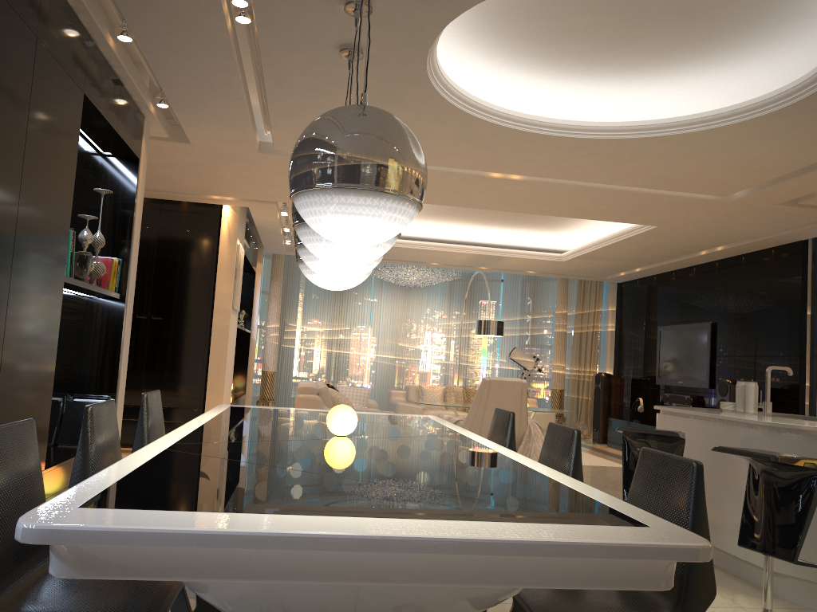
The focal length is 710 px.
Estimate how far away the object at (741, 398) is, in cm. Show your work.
Edges: (741, 380), (739, 412)
Physical size ≈ 20.7 cm
Size in pixels = sqrt((741 - 739)^2 + (412 - 380)^2) = 32 px
Distance from the camera = focal length * physical size / size in pixels = 710 * 20.7 / 32 = 459.3 cm
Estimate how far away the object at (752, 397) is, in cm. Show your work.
Edges: (752, 381), (751, 413)
Physical size ≈ 20.4 cm
Size in pixels = sqrt((752 - 751)^2 + (413 - 381)^2) = 32 px
Distance from the camera = focal length * physical size / size in pixels = 710 * 20.4 / 32 = 452.6 cm
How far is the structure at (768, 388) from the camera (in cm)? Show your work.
Edges: (773, 365), (770, 415)
Physical size ≈ 30.7 cm
Size in pixels = sqrt((773 - 770)^2 + (415 - 365)^2) = 50 px
Distance from the camera = focal length * physical size / size in pixels = 710 * 30.7 / 50 = 435.9 cm
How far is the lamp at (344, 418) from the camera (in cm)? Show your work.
Edges: (342, 404), (342, 436)
Physical size ≈ 13.1 cm
Size in pixels = 436 - 404 = 32 px
Distance from the camera = focal length * physical size / size in pixels = 710 * 13.1 / 32 = 290.7 cm
